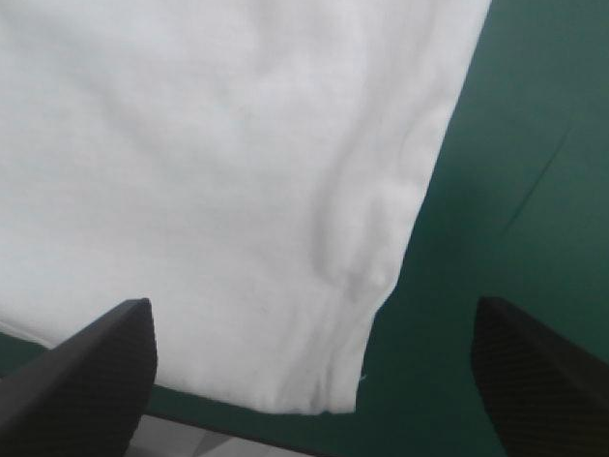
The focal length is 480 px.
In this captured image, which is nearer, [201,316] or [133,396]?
[133,396]

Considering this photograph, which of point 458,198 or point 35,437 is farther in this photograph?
point 458,198

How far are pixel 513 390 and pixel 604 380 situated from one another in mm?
23

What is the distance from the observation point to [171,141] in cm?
18.2

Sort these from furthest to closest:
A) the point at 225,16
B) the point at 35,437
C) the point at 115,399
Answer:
the point at 225,16 > the point at 115,399 > the point at 35,437

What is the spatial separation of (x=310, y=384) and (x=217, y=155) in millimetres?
103

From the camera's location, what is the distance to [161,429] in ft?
0.726

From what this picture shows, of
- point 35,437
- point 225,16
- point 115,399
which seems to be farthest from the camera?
point 225,16

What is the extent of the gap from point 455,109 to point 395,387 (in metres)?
0.113

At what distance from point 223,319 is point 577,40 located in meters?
0.164

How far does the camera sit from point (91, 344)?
96 mm

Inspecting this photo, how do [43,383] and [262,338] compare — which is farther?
[262,338]

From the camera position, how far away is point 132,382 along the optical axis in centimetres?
11.0

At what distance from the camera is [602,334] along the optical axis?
18.3 cm

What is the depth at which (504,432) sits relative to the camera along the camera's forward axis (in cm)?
10.8

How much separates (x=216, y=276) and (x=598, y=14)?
16.4 centimetres

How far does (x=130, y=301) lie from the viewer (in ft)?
0.386

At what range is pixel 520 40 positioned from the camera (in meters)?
0.156

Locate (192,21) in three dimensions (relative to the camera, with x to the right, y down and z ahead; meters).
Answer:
(-0.040, -0.073, 0.167)

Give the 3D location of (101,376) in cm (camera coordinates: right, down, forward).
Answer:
(-4.0, 2.9, 9.6)

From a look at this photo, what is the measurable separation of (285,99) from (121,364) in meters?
0.107

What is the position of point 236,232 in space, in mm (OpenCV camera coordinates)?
(-27, 2, 190)

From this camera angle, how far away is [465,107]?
0.544ft
